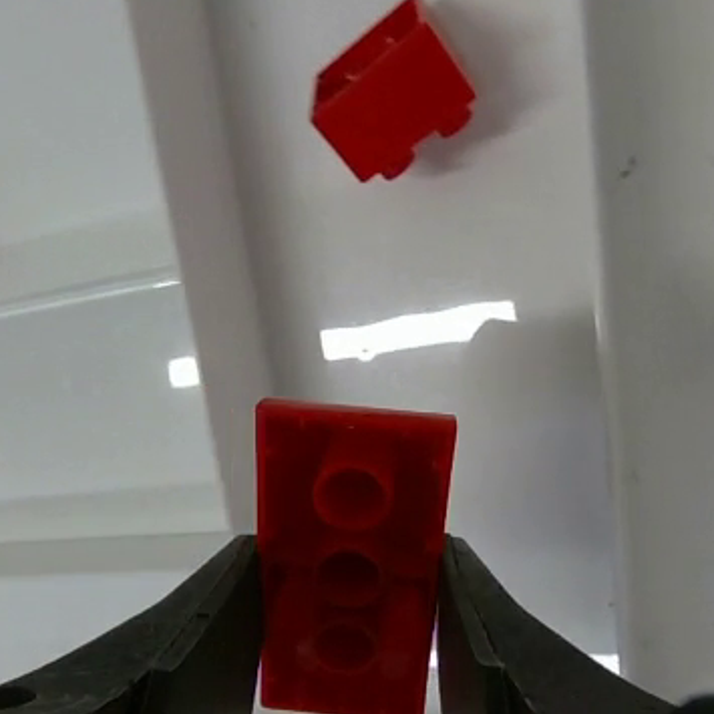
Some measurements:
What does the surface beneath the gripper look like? It is a smooth, shiny, whitish surface with raised edges.
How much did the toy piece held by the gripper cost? Can't tell from the photo.
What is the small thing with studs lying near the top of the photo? A red toy building brick
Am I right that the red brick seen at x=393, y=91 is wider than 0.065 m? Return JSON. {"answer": false}
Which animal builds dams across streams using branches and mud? The beaver
